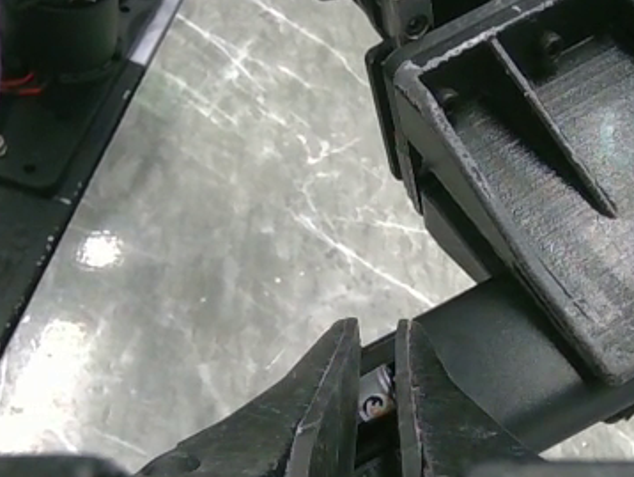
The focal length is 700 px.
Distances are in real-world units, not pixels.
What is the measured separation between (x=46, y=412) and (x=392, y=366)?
9.78 inches

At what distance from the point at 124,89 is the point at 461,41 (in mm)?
338

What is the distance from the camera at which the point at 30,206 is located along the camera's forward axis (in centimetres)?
39.7

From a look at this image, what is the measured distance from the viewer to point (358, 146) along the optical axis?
48.1 cm

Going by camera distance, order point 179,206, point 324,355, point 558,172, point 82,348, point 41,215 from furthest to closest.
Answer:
1. point 179,206
2. point 41,215
3. point 82,348
4. point 558,172
5. point 324,355

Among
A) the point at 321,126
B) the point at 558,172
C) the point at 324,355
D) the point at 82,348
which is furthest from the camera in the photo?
the point at 321,126

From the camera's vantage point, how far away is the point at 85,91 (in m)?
0.437

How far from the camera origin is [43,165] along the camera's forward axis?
0.403 meters

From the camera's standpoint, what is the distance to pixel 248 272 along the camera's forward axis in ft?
1.343

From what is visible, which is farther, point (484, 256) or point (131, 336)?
point (131, 336)

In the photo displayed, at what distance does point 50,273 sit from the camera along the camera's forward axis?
0.381 metres

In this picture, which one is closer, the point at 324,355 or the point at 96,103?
the point at 324,355

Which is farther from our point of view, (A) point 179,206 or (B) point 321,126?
(B) point 321,126

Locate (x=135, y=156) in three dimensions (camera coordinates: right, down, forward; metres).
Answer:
(-0.107, -0.048, 0.432)

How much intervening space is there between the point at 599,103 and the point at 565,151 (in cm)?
2.0

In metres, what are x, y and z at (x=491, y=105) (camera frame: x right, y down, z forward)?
(0.042, -0.032, 0.163)

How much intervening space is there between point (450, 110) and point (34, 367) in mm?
271

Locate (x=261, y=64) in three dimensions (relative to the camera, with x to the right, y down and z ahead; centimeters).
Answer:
(-3.8, -12.1, 49.8)

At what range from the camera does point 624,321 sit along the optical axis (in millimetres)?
132

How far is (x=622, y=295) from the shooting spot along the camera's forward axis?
135 mm

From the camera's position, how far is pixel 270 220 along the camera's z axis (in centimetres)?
43.2

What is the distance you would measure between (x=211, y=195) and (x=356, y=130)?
11.9 cm

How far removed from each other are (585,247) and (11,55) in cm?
37.5
